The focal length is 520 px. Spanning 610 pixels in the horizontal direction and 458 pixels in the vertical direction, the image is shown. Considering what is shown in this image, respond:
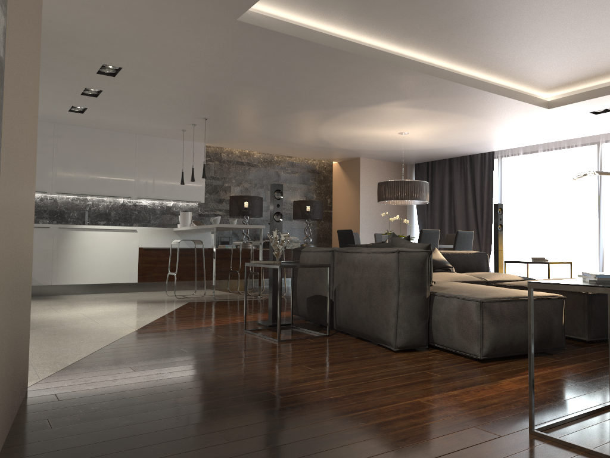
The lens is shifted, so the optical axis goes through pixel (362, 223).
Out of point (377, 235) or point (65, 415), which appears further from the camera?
point (377, 235)

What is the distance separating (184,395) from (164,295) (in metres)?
5.50

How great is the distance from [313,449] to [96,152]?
762cm

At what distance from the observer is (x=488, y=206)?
999 cm

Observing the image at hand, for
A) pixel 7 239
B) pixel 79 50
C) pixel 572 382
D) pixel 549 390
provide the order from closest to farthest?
pixel 7 239 → pixel 549 390 → pixel 572 382 → pixel 79 50

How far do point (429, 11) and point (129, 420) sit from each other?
12.4 ft

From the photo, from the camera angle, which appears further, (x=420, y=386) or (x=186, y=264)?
(x=186, y=264)

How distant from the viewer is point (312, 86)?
5862mm

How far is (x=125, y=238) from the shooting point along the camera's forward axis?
7.92 m

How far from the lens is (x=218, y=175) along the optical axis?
957 centimetres

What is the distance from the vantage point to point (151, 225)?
880 cm

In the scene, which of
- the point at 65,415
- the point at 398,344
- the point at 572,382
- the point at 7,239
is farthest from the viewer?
the point at 398,344

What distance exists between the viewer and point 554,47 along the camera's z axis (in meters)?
5.18

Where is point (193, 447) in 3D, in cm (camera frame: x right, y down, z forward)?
(-58, 76, 178)

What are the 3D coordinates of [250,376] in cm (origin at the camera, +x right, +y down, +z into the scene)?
(-60, 81, 280)

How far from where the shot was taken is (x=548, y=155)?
30.6 ft

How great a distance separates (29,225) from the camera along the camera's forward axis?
2.37 metres

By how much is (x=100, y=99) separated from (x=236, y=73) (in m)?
2.16

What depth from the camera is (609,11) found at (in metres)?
4.39

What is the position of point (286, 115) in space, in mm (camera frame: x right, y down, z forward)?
(-1032, -1477, 7147)

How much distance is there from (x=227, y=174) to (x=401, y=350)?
6944mm

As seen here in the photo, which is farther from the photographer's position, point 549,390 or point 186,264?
point 186,264

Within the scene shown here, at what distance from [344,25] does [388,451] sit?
3.90m
